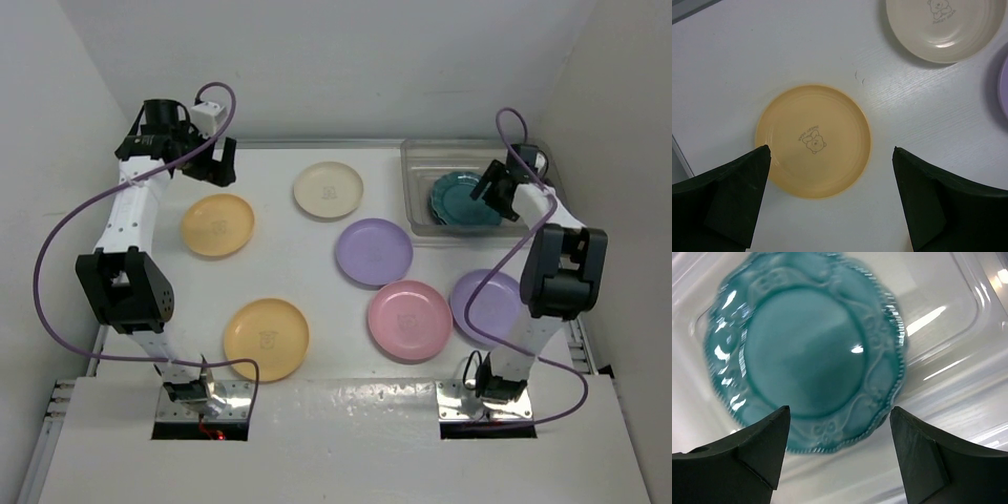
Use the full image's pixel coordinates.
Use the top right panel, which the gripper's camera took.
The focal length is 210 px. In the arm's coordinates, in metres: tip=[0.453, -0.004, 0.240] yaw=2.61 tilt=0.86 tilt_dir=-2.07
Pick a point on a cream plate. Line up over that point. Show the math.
Cream plate: pixel (945, 26)
Where the gripper would land: (841, 135)
Offset right in the picture ≈ 0.181 m
Offset up in the picture ≈ 0.189 m
Picture right, in the arm's axes = (cos(yaw), sin(yaw)) = (cos(2.61), sin(2.61)) = (-0.862, 0.507)
Picture up, in the arm's axes = (-sin(yaw), cos(yaw)) = (-0.507, -0.862)
Move = offset right × picture right + offset up × picture up = 0.181 × (-0.862, 0.507) + 0.189 × (-0.507, -0.862) = (-0.252, -0.071) m
Target = tip + move = (0.453, -0.004) + (-0.252, -0.071) = (0.201, -0.075) m
Distance to move = √((-0.252)² + (-0.071)²) = 0.262 m
Lined up to begin with (within 0.02 m)? 0.262 ≥ 0.02, so no
